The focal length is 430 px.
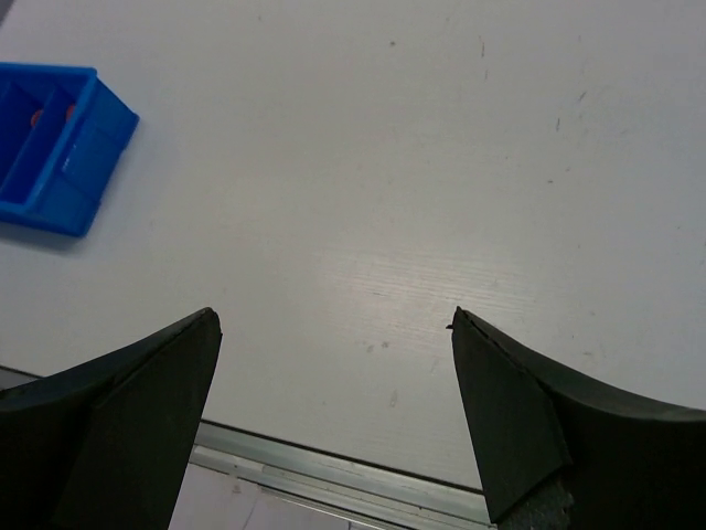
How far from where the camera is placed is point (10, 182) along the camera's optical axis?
53.9 cm

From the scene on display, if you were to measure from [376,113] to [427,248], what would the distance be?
18.4 centimetres

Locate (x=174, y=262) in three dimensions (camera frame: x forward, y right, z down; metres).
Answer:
(0.505, -0.210, -0.011)

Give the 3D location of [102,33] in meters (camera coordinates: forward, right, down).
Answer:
(0.674, -0.397, -0.375)

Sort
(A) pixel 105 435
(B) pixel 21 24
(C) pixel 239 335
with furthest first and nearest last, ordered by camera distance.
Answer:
1. (B) pixel 21 24
2. (C) pixel 239 335
3. (A) pixel 105 435

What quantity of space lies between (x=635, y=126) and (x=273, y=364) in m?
0.441

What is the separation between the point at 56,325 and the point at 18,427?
1.813 ft

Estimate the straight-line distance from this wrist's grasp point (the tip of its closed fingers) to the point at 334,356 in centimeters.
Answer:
28.5

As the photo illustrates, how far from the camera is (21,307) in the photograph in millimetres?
537

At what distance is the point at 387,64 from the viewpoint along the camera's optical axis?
529 mm

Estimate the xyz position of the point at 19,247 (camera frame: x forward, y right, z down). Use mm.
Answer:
(569, -445, -32)

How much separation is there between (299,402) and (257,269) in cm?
15.1

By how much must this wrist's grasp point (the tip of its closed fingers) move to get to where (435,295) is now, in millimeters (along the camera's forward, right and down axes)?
(274, 86, 7)

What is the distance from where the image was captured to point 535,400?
83mm

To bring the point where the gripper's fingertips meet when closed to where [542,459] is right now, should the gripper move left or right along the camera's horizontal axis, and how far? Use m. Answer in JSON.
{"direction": "right", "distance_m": 0.041}

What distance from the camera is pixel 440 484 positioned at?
0.371m

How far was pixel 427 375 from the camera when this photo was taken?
0.401m

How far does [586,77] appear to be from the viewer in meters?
0.464

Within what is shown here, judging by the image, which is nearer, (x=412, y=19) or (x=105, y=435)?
(x=105, y=435)

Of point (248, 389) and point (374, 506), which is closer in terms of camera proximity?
point (374, 506)

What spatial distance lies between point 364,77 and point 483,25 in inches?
6.10

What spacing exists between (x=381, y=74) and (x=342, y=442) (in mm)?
421

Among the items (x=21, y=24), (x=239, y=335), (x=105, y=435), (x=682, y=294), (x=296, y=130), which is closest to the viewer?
(x=105, y=435)

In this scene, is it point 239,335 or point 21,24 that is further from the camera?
point 21,24

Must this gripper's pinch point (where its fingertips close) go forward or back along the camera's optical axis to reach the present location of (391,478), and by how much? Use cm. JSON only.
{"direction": "forward", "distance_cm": 23.2}

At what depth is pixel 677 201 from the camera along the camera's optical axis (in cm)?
40.1

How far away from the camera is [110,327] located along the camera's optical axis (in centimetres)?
49.7
